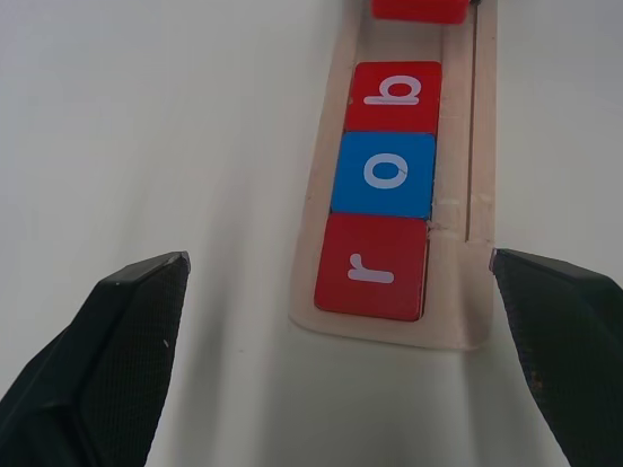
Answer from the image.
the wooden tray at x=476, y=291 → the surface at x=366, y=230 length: 3.4 cm
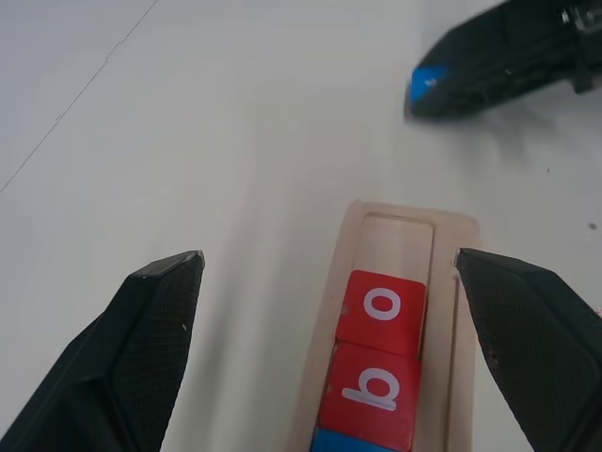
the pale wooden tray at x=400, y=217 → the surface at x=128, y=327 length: 13.7 cm
